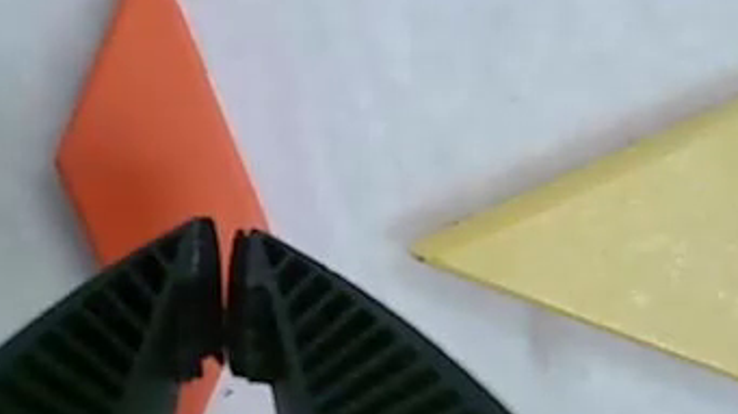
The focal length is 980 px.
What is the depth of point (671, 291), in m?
0.16
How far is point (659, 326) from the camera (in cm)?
16.1
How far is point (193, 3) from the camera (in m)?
0.15
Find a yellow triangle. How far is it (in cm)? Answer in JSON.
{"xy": [732, 220], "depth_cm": 16.1}
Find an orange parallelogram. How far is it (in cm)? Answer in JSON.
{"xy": [152, 146], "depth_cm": 15.3}
